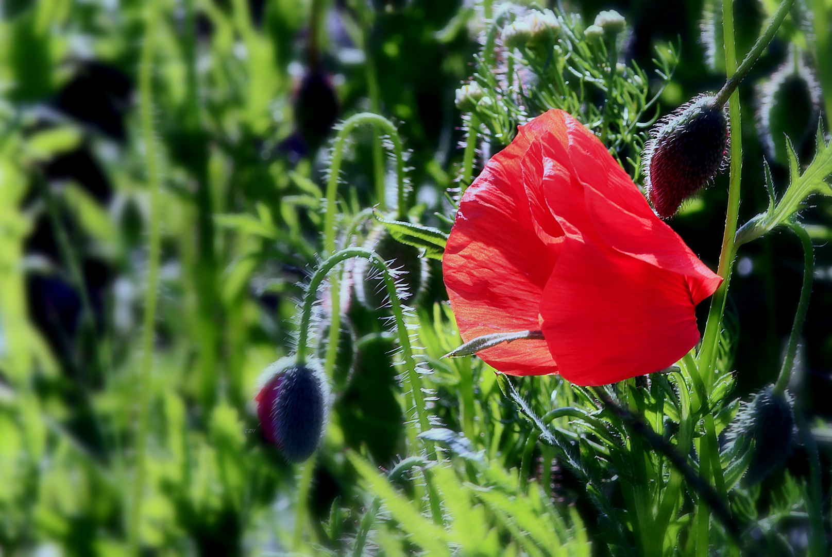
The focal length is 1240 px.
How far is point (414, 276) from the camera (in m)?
0.281
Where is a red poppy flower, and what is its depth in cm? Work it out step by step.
Location: (570, 262)
Edges: (485, 167), (665, 367)
Size in pixels = sqrt((665 - 485)^2 + (367 - 167)^2) = 269 px
Real size ≈ 4.4 cm
Depth = focal length * real size / size in pixels = 1240 * 4.4 / 269 = 20.3 cm
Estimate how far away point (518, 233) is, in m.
0.213
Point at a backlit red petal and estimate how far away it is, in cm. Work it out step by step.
Location: (505, 255)
Edges: (497, 367), (523, 127)
Size in pixels = sqrt((523 - 497)^2 + (367 - 127)^2) = 241 px
Real size ≈ 4.1 cm
Depth = focal length * real size / size in pixels = 1240 * 4.1 / 241 = 21.1 cm
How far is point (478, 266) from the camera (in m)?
0.214
